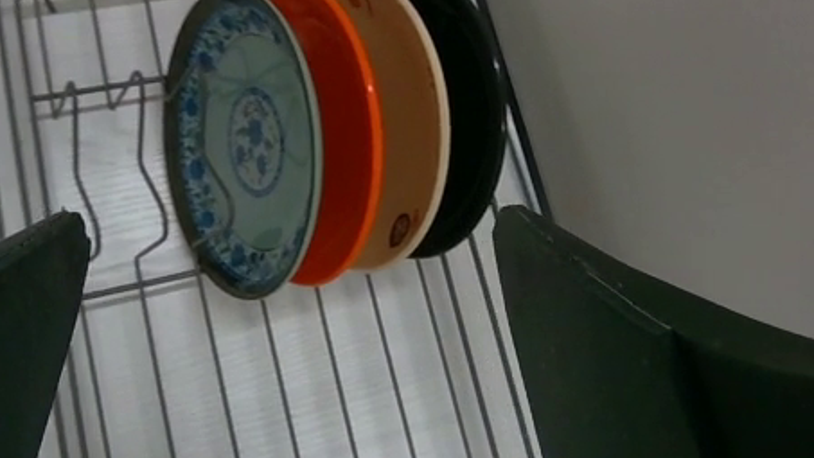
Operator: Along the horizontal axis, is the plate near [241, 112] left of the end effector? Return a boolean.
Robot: True
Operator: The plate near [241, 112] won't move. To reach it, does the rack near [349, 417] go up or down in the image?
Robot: Up.
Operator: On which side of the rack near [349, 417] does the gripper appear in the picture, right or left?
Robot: Left.
